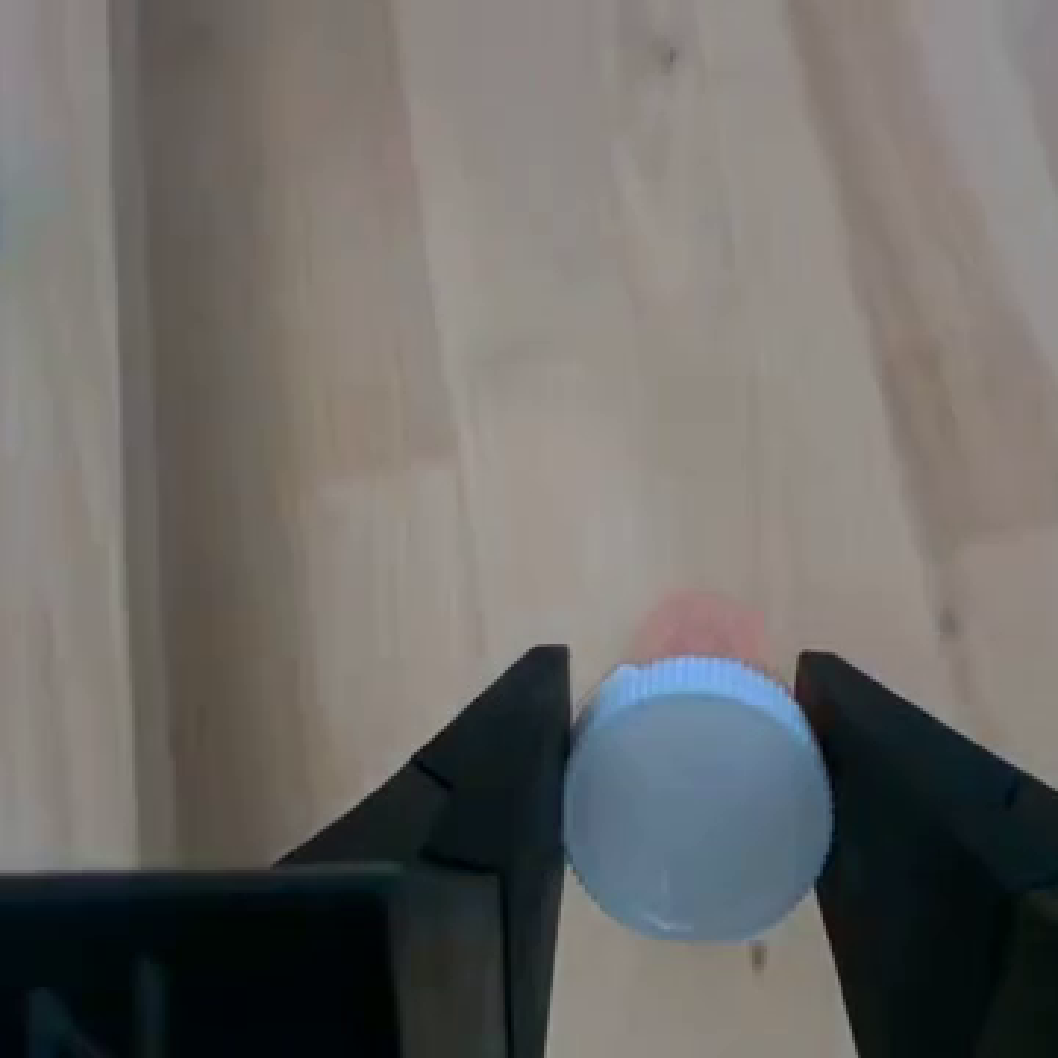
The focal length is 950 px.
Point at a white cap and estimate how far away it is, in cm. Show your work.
Position in the image: (700, 803)
Opposite edges: (697, 659), (697, 938)
Apparent size = 938 - 659 = 279 px
Actual size ≈ 2.7 cm
Distance = focal length * actual size / apparent size = 950 * 2.7 / 279 = 9.2 cm
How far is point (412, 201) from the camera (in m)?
0.229
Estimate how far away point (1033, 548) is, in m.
0.196
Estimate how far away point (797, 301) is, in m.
0.212
